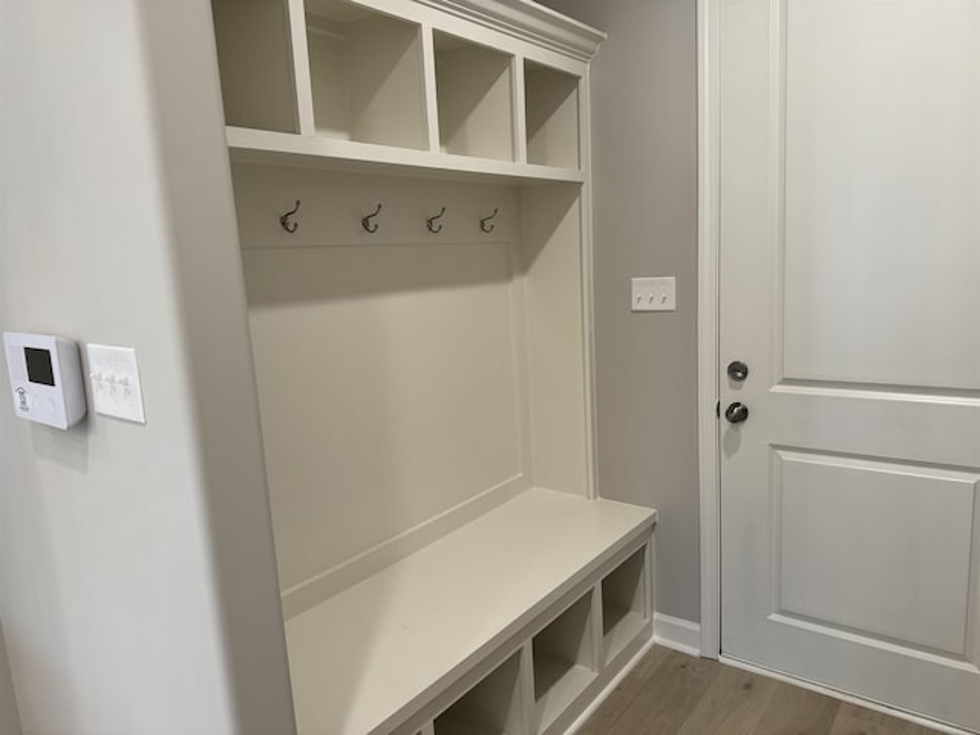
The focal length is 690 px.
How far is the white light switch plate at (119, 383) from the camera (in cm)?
109.3
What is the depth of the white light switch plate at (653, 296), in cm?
227.0
